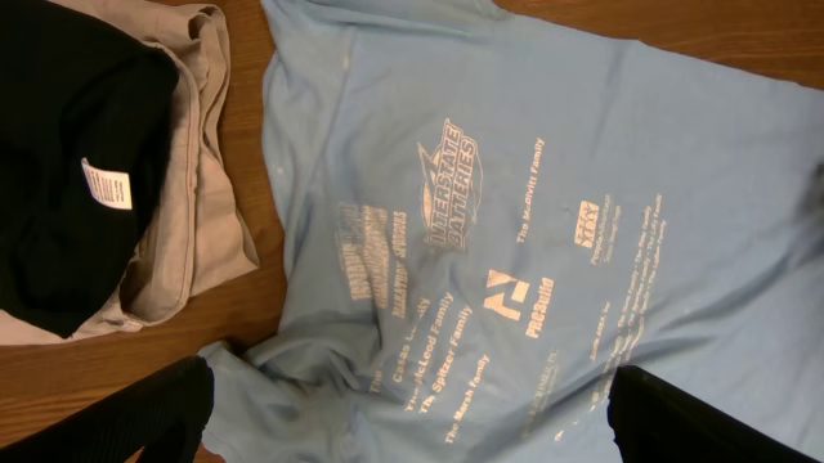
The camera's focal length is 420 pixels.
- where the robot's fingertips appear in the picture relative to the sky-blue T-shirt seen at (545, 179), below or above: Below
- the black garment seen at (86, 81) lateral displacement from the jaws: Left 21.6 centimeters
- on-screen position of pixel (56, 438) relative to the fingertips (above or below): Below
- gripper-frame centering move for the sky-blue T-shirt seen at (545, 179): Right 12.1 centimeters, down 5.4 centimeters
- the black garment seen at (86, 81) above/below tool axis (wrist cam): Up 4.1 centimeters
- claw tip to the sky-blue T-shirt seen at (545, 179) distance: 32.8 centimeters
